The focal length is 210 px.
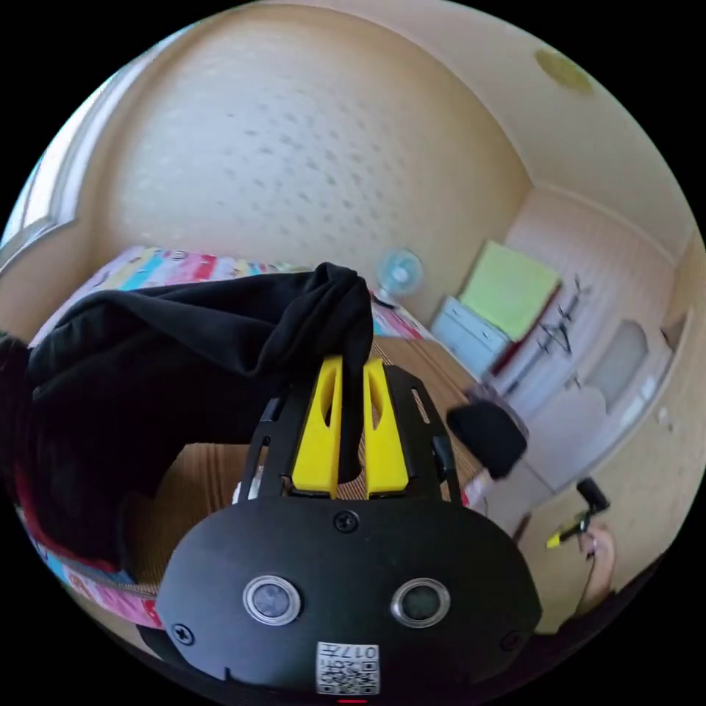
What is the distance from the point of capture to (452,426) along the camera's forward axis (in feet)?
2.500

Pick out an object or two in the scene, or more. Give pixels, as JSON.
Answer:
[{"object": "black pants", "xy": [169, 368]}, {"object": "cabinet", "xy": [471, 334]}, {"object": "fan", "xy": [401, 271]}]

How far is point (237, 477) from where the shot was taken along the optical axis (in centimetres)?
33.1
